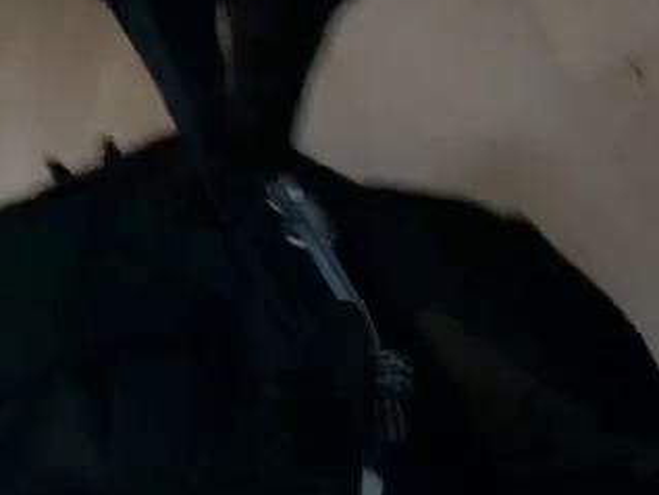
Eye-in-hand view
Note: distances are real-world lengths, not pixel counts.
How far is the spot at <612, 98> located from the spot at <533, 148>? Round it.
4 centimeters
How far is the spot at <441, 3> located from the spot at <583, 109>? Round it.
9 centimeters
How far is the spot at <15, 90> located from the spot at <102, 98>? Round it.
7 centimeters
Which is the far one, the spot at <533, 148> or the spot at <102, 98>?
the spot at <102, 98>
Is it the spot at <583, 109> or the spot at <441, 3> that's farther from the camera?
the spot at <441, 3>
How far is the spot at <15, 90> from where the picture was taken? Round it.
39 centimeters
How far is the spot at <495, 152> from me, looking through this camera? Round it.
27 centimeters
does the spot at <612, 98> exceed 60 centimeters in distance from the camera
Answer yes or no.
no
